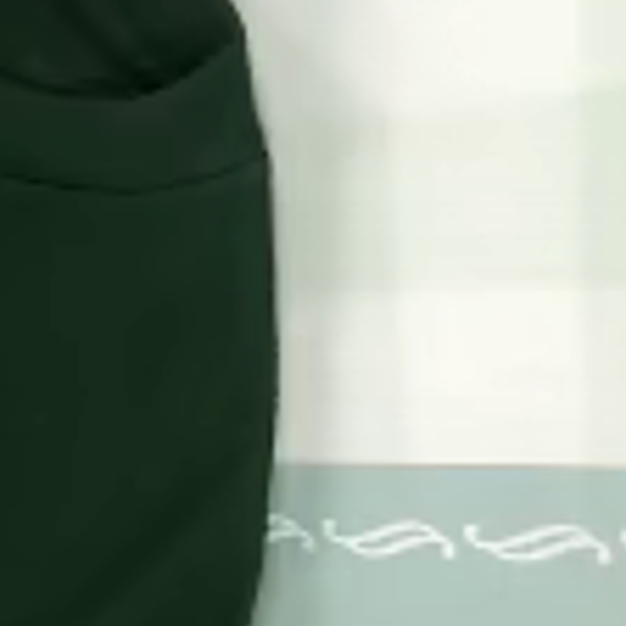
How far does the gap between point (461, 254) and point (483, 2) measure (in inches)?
2.06

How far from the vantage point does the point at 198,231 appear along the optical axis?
0.311m

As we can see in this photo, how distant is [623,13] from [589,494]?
10.2cm

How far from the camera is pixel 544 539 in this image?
1.002 ft

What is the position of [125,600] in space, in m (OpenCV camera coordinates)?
(-0.049, 0.076, 0.334)

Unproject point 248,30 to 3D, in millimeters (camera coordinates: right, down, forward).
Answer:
(-15, -63, 304)

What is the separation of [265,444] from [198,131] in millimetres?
77

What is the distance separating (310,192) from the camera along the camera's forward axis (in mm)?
306

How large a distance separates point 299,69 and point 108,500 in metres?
0.116

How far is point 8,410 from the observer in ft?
1.081

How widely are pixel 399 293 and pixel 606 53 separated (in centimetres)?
6.5

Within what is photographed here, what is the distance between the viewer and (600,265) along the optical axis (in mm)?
289

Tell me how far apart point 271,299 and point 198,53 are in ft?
0.192

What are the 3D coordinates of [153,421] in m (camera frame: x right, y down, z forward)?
(-0.040, 0.027, 0.321)

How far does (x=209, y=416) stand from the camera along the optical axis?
319mm

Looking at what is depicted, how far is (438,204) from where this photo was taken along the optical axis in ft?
0.974

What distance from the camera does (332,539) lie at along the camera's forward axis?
0.323 m

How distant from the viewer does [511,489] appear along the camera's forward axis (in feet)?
1.003
